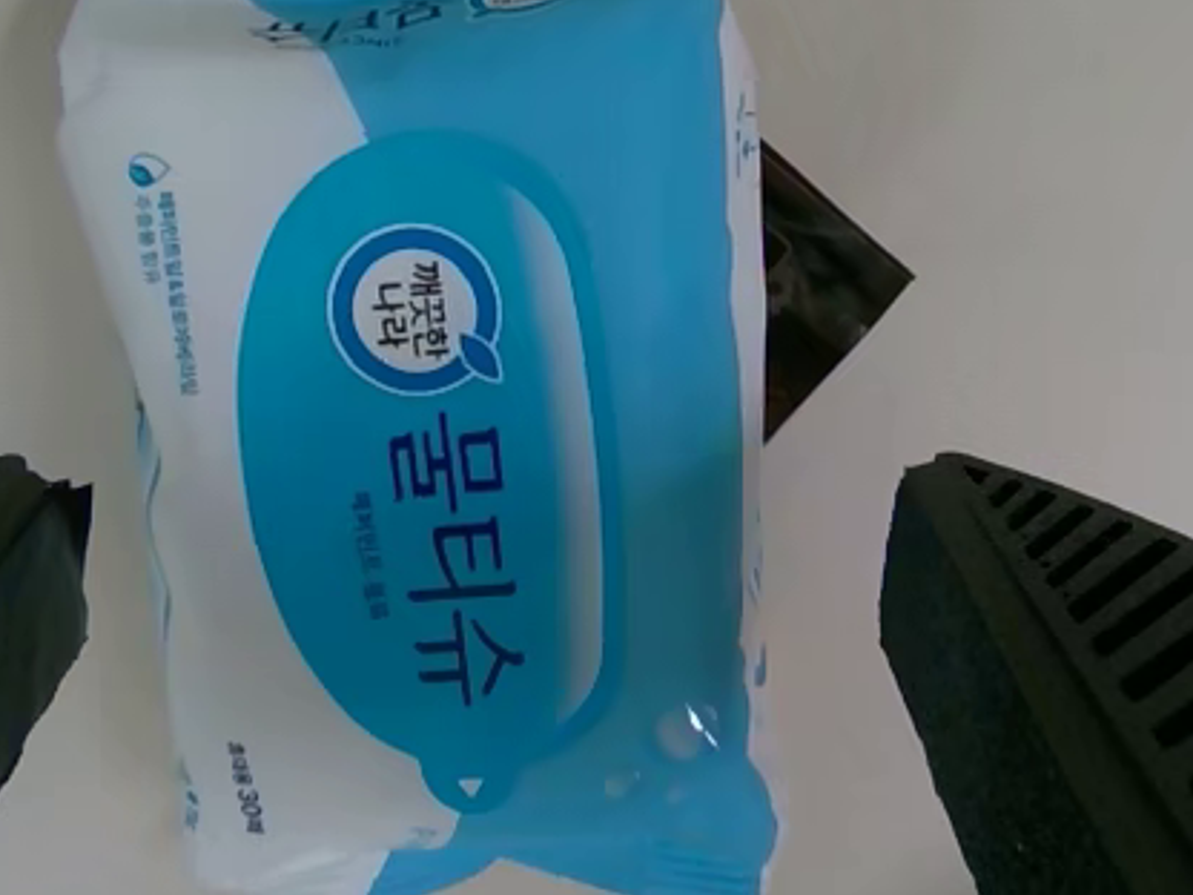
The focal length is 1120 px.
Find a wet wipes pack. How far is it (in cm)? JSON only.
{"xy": [408, 162], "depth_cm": 12.2}
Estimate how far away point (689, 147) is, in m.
0.122
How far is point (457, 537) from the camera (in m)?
0.128
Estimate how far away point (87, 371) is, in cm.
17.8
